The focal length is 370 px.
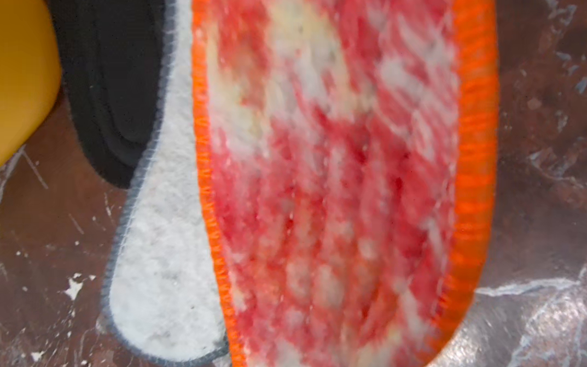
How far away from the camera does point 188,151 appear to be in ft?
0.516

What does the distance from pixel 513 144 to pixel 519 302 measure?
0.190ft

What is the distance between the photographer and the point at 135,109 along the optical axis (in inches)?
6.82

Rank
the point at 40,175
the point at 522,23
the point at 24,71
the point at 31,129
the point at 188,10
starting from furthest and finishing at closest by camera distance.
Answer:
1. the point at 40,175
2. the point at 31,129
3. the point at 24,71
4. the point at 188,10
5. the point at 522,23

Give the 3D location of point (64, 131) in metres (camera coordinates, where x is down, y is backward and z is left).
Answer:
(-0.024, -0.203, 0.108)

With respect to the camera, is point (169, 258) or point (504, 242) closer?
point (504, 242)

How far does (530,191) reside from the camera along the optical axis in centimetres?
12.4

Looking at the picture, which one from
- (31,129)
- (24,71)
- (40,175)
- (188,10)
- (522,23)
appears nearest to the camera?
(522,23)

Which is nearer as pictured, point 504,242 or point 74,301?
point 504,242

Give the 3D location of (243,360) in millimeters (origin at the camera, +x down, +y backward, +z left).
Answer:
(48, -113, 13)

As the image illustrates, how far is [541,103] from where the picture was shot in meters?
0.119

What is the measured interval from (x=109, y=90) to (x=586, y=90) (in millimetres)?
191

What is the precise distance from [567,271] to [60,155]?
0.769 feet

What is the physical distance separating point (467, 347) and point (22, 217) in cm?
23.0

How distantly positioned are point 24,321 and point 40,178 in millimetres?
79

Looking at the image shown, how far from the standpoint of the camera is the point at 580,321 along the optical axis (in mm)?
124

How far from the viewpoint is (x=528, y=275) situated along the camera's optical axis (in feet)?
0.423

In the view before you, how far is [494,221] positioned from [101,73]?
0.175 metres

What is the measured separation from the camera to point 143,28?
164 millimetres

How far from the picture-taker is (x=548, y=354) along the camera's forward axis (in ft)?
0.425

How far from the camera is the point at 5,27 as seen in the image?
15.7 cm

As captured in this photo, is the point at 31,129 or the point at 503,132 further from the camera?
the point at 31,129

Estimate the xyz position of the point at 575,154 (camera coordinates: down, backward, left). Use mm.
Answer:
(-10, -117, -102)
